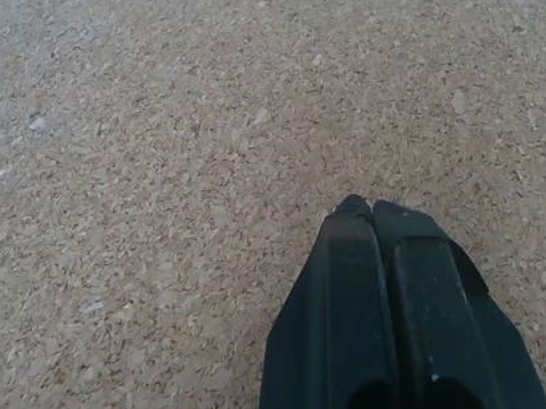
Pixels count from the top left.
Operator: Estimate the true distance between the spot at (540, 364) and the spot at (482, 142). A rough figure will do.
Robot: about 5cm
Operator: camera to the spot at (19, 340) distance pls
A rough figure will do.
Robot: about 10cm
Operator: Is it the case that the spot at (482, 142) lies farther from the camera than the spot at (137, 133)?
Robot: no
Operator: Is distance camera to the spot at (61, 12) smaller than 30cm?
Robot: yes
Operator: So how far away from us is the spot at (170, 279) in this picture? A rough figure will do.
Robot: about 11cm
